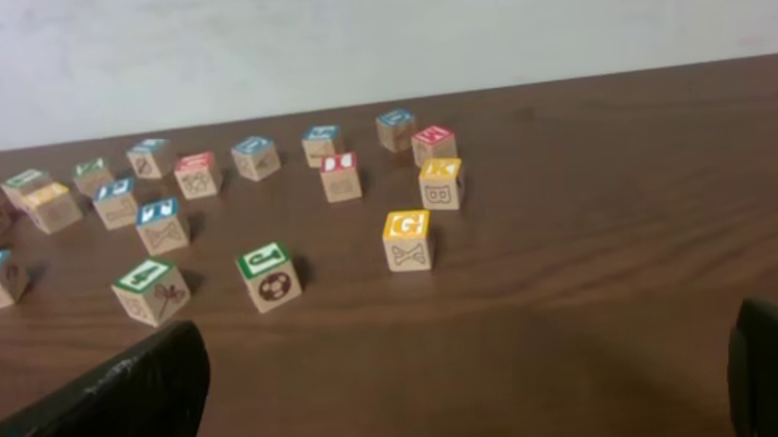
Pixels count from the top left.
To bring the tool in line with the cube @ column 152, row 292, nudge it left.
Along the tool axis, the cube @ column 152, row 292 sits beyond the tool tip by 19.7 cm.
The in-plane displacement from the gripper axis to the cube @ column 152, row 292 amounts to 19.7 cm left and 13.9 cm down.
